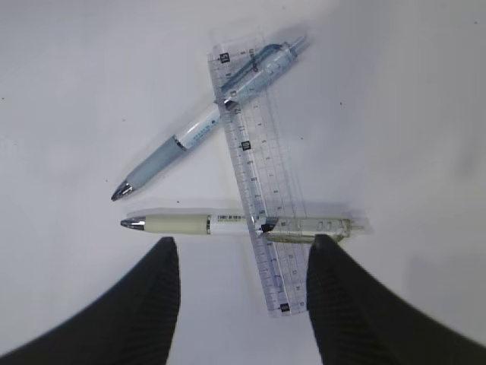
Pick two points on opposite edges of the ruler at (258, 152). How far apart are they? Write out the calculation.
Actual size ~ 17.1 cm
Opposite edges: (241, 40), (284, 315)
Size in pixels = sqrt((284 - 241)**2 + (315 - 40)**2) = 278 px
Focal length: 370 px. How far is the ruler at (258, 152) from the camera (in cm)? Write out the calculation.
Distance from the camera = focal length * actual size / size in pixels = 370 * 17.1 / 278 = 22.8 cm
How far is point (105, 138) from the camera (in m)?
0.231
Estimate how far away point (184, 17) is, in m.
0.218
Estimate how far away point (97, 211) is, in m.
0.238
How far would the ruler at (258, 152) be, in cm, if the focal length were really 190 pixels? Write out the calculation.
Distance from the camera = focal length * actual size / size in pixels = 190 * 17.1 / 278 = 11.7 cm
